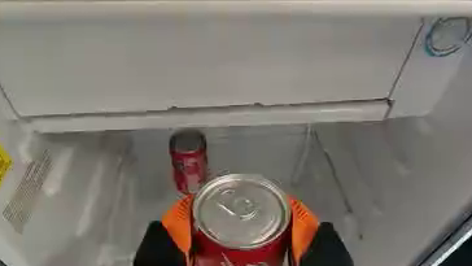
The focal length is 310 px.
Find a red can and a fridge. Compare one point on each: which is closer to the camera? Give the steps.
Red can: pixel (187, 144), depth ≈ 46.8 cm
Fridge: pixel (389, 47), depth ≈ 25.3 cm
Depths: 25.3 < 46.8
Closer: fridge
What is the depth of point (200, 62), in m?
0.241
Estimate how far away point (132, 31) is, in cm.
21.6
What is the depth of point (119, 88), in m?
0.248
